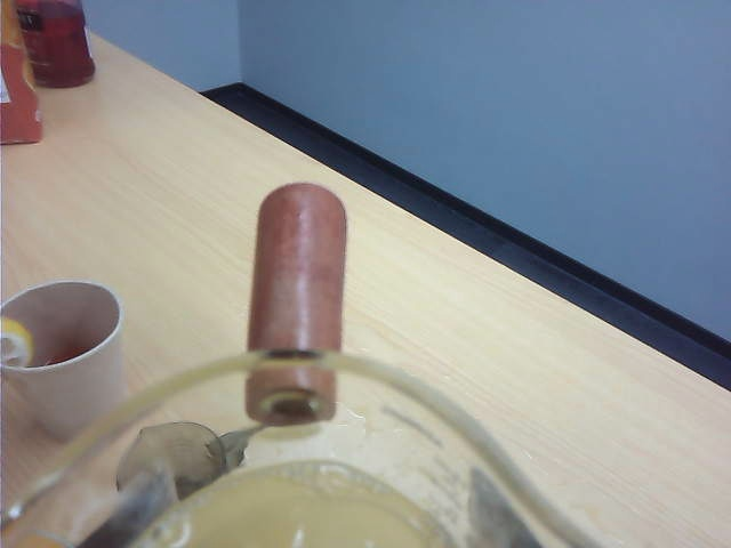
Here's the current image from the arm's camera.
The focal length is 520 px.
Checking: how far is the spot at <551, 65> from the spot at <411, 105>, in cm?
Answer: 54
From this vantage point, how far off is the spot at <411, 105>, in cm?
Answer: 186
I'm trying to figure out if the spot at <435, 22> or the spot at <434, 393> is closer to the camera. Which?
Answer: spot at <434, 393>
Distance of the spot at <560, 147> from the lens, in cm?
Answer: 155
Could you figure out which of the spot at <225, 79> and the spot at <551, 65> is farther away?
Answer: spot at <225, 79>
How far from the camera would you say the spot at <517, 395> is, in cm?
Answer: 43
